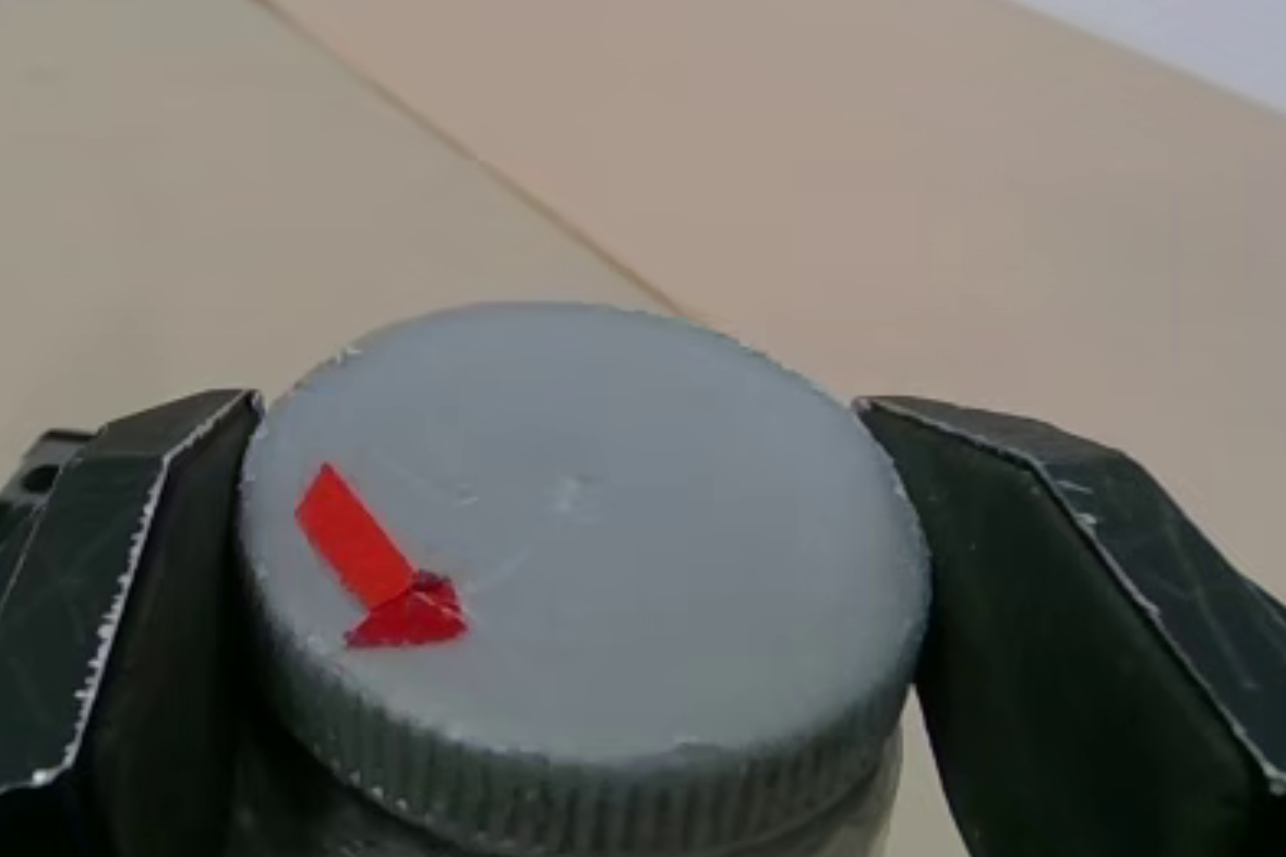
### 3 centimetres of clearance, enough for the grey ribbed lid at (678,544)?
no

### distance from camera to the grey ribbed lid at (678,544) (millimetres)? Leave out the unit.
83

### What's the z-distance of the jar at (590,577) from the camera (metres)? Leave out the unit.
0.080

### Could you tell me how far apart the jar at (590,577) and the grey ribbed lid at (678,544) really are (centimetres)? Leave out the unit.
0.7

